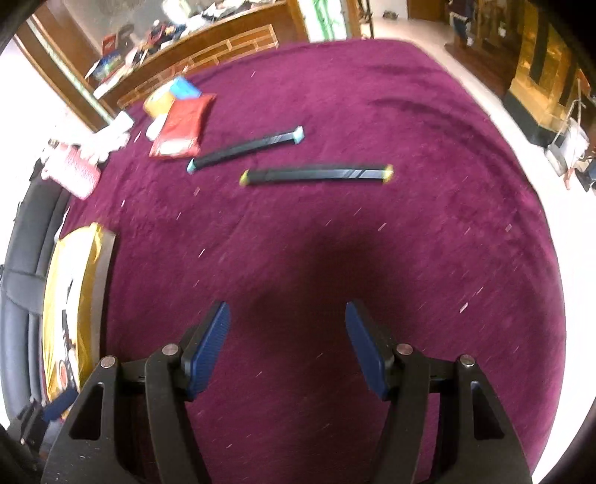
(1) I want to know how far point (298, 53) is from the camera.
Solution: Approximately 36.0 centimetres.
(2) I want to know how far the gold-ended marker seen at (317, 174) is from the camera.
Solution: Approximately 20.7 centimetres.
(3) I want to know how far the white-ended marker seen at (246, 150) is from the camera.
Solution: Approximately 24.9 centimetres.
